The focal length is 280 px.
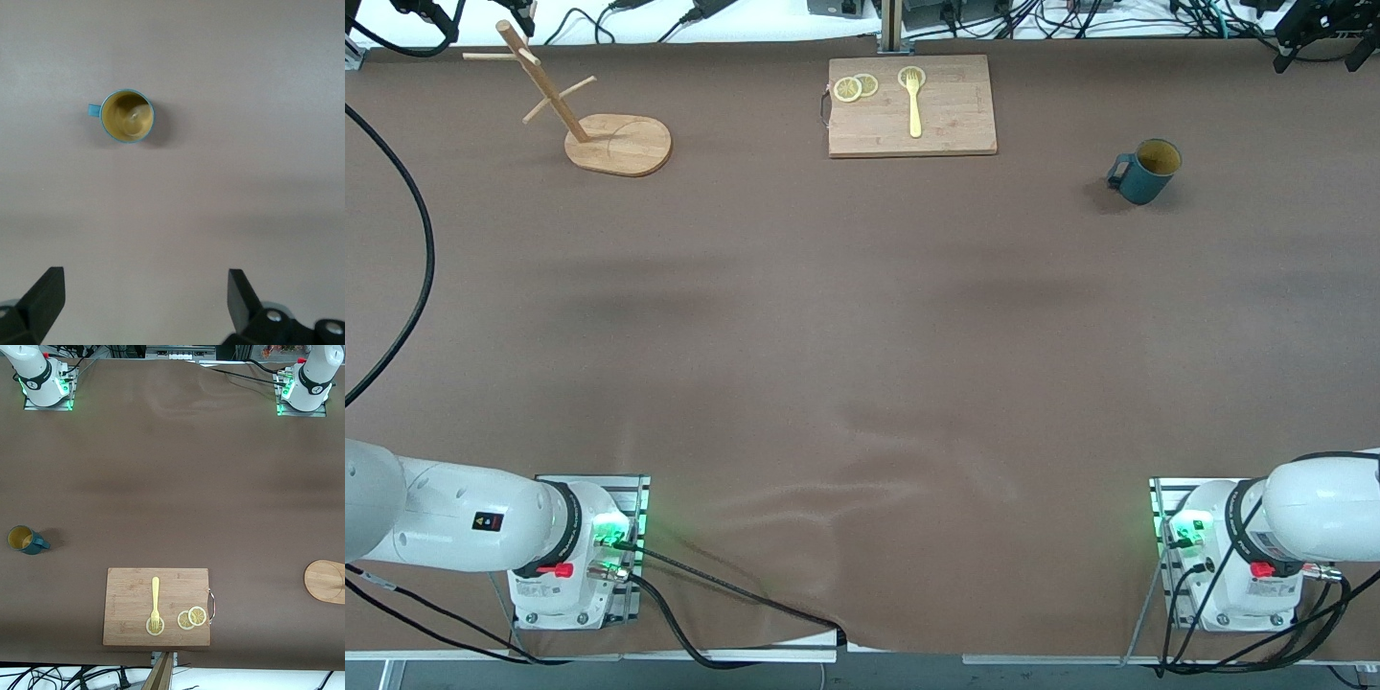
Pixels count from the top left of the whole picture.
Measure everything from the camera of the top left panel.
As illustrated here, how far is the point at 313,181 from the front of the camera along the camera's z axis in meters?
0.542

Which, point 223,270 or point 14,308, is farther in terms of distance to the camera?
point 223,270

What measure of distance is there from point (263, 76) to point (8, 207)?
553mm

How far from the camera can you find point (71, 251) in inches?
22.41

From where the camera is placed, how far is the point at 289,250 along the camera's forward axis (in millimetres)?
572

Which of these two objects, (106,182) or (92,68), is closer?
(92,68)

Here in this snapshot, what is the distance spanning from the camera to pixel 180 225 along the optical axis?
0.559 meters

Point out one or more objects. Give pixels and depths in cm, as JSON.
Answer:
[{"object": "cup", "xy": [127, 116], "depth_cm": 51.3}]

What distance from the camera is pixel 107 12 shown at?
0.477 metres

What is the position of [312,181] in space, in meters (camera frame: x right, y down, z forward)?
(0.271, 0.018, 0.542)

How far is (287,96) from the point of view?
20.05 inches

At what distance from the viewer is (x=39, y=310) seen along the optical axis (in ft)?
0.390

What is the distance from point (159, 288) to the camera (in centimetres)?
58.8

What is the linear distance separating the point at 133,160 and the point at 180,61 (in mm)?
200

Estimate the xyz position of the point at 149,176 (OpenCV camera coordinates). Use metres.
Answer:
(-0.044, 0.008, 0.538)

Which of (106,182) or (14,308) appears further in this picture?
(106,182)

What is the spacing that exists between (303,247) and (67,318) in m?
0.527

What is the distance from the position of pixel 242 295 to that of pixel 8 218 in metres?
0.567
